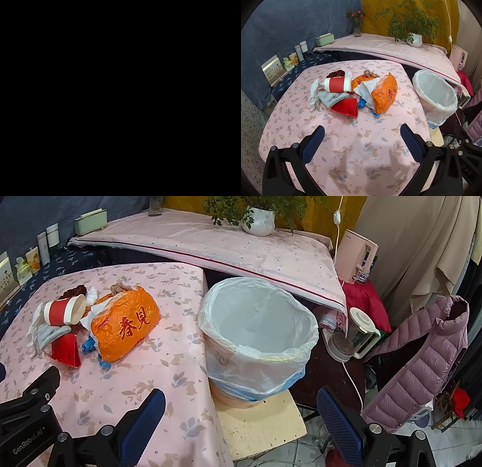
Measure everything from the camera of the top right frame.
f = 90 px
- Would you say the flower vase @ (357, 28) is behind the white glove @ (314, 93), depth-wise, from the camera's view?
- yes
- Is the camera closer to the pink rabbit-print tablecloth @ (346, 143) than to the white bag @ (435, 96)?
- yes
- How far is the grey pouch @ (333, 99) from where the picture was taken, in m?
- The camera is 0.25 m from the grey pouch @ (333, 99).
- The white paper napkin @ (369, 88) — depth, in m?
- About 0.28 m from the camera.
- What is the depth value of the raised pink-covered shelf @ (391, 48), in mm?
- Looks like 602 mm.
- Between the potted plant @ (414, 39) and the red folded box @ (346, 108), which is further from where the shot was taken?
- The potted plant is more distant.
